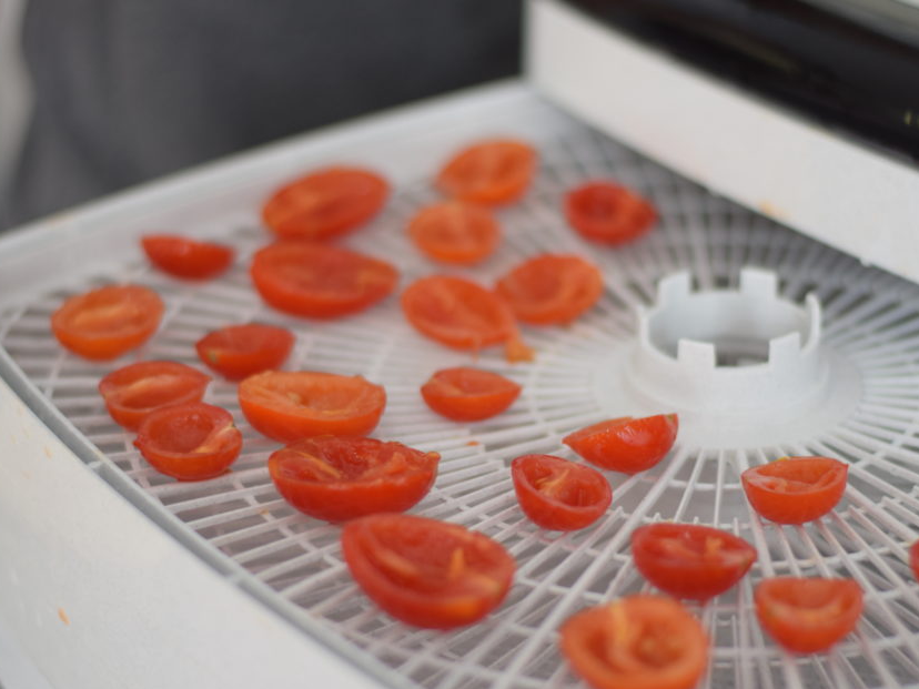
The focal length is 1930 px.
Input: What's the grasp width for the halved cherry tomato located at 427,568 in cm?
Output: Approx. 2.0 cm.
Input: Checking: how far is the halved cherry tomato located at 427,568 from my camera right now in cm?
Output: Approx. 37.8 cm.
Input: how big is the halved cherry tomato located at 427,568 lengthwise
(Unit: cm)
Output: Approx. 3.3 cm.
